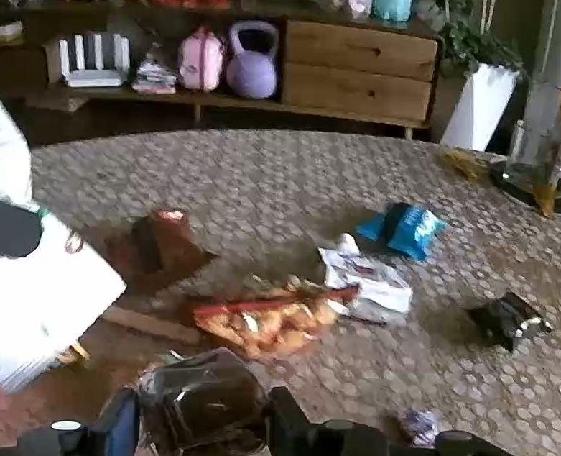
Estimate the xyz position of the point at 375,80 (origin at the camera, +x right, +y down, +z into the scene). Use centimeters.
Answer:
(32.4, -49.0, 174.2)

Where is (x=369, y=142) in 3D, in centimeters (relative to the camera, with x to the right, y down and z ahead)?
(12.7, -12.1, 74.7)

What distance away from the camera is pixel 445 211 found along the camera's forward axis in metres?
0.60

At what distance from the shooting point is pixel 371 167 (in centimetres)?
67.0

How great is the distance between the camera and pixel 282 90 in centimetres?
178.7

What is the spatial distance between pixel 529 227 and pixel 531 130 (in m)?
1.40

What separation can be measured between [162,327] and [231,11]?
60.24 inches

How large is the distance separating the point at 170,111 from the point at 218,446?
205.8 centimetres

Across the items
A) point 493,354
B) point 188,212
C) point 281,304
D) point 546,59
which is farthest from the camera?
point 546,59

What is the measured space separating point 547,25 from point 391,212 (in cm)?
156.9

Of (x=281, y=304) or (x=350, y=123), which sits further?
(x=350, y=123)

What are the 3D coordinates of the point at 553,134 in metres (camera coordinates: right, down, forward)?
(0.348, -0.122, 0.614)

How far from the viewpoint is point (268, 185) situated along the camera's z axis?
1.982 feet

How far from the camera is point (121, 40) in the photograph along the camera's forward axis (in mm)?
1862

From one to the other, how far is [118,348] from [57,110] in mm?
1936

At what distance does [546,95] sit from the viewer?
1687mm

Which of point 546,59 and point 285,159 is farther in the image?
point 546,59

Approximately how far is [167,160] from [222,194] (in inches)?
4.07

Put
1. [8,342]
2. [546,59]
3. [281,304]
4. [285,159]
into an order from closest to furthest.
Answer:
[8,342]
[281,304]
[285,159]
[546,59]

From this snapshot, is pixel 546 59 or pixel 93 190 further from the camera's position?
pixel 546 59

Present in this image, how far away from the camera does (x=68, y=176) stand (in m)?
0.59

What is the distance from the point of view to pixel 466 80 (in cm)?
169.6

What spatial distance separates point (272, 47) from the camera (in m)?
1.75
